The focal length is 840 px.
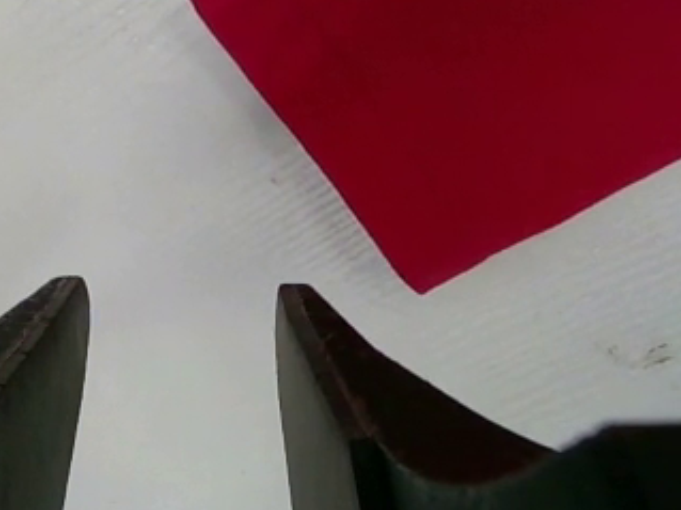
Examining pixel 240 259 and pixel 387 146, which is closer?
pixel 387 146

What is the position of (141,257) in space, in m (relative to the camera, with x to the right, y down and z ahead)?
(-0.062, 0.001, 0.256)

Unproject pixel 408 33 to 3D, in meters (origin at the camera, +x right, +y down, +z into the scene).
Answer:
(0.017, -0.056, 0.213)

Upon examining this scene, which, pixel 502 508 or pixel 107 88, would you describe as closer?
pixel 502 508

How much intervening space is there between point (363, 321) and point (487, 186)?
58 millimetres

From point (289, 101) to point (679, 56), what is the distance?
0.10 m

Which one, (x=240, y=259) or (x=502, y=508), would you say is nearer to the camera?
(x=502, y=508)

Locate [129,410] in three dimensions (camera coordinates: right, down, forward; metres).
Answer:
(-0.073, 0.054, 0.283)

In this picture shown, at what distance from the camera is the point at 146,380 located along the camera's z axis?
0.909ft

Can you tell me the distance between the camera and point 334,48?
21.5 cm

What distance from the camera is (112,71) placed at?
230mm

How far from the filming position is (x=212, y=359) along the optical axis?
0.27 meters

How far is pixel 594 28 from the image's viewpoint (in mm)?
211

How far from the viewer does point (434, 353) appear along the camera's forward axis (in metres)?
0.26

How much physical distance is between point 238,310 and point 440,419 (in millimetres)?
178

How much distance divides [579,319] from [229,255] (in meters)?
0.10

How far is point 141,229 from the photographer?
9.90 inches

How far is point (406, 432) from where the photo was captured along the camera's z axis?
0.08 metres

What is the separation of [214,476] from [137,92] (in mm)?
139

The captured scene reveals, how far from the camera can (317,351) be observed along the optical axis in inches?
4.31

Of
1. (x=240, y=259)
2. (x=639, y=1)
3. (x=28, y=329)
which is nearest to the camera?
(x=28, y=329)

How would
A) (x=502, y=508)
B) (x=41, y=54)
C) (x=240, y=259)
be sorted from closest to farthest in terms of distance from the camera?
1. (x=502, y=508)
2. (x=41, y=54)
3. (x=240, y=259)

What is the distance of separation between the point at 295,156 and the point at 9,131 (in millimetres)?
87
